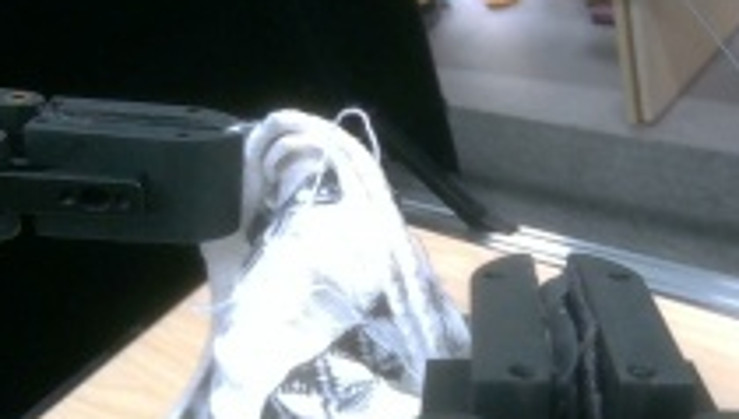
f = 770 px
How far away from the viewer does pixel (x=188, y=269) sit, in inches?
54.9 in.
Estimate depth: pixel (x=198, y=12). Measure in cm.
136.4 cm.
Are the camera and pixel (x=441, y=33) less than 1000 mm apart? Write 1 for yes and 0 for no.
0
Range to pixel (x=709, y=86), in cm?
179.8 cm.
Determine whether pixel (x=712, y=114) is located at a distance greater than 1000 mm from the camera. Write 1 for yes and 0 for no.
1
